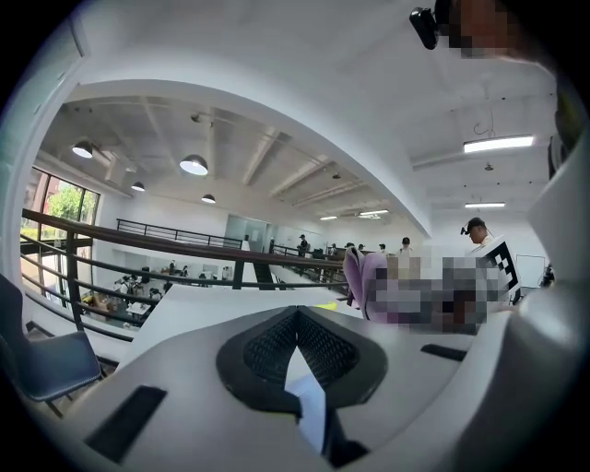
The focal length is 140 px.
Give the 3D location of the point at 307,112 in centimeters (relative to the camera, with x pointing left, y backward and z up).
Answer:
(-12.5, -114.3, 128.3)

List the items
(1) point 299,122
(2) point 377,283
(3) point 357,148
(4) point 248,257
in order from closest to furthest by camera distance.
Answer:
(2) point 377,283, (4) point 248,257, (1) point 299,122, (3) point 357,148

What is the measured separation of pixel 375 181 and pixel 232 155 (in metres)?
4.431

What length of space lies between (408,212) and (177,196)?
784.8cm

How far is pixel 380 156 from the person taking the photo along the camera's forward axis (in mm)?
1919

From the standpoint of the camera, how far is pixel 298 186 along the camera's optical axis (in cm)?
570.1

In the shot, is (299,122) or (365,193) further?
(365,193)

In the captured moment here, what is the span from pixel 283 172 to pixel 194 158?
3.549 m

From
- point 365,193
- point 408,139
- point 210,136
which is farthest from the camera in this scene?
point 365,193

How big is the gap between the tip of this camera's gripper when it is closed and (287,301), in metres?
0.742

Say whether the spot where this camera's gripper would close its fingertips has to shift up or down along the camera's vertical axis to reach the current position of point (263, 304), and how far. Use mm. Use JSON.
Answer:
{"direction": "down", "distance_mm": 299}

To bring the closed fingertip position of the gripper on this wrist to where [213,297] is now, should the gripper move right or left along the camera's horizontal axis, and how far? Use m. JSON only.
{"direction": "left", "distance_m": 0.428}

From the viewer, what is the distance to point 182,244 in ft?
2.354

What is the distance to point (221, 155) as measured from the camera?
4006 millimetres

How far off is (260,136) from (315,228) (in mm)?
4859

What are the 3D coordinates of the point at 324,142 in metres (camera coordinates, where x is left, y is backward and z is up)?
(-0.306, -1.295, 1.014)

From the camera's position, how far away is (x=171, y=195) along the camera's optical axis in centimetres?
459.3

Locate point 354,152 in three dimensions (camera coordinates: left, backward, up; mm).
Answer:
(-730, -1487, 1053)

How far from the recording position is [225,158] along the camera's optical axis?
4.183 m

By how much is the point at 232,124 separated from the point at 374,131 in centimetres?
320.2

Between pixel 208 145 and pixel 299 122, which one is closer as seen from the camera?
pixel 299 122

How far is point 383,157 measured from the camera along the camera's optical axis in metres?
1.985

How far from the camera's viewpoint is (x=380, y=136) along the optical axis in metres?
2.016

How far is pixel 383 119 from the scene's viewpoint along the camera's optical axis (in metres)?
1.949

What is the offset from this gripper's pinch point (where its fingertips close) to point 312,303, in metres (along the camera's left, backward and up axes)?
(-0.101, -0.692, -0.352)

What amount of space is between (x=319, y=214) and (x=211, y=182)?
528.9 centimetres

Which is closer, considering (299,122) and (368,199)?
(299,122)
